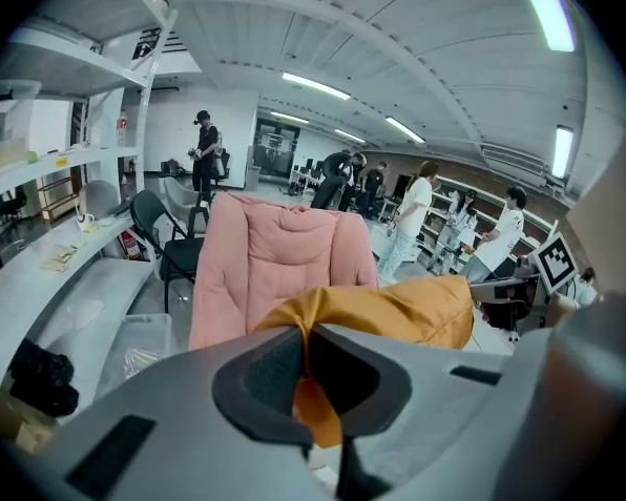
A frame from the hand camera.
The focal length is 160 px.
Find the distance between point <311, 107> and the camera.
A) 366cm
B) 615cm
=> A
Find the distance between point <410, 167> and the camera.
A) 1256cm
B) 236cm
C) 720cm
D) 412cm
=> D
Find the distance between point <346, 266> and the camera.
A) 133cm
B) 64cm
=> B
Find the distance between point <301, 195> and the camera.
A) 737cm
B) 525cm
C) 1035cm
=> B
